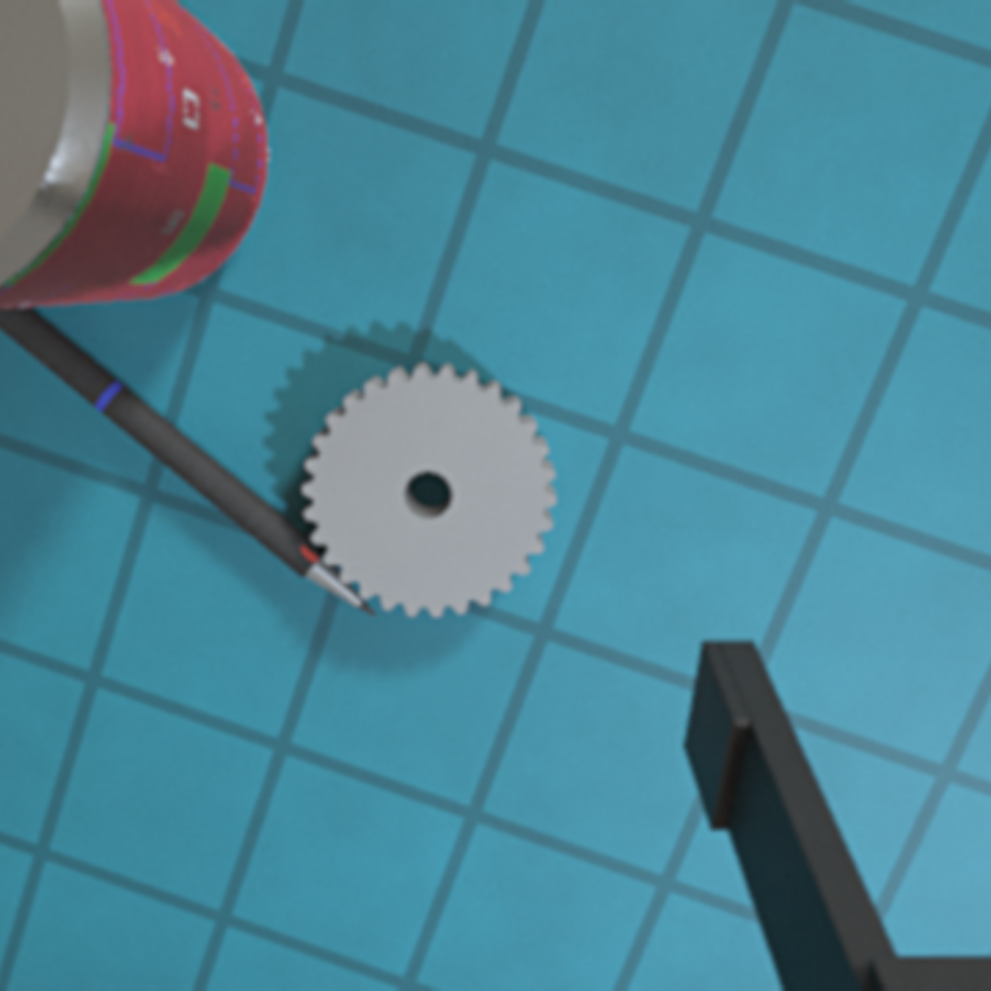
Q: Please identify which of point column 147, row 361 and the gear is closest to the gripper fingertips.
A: gear
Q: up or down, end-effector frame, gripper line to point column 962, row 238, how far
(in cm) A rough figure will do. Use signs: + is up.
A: +3
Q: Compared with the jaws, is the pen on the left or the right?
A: left
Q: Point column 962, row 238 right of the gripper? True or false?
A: true
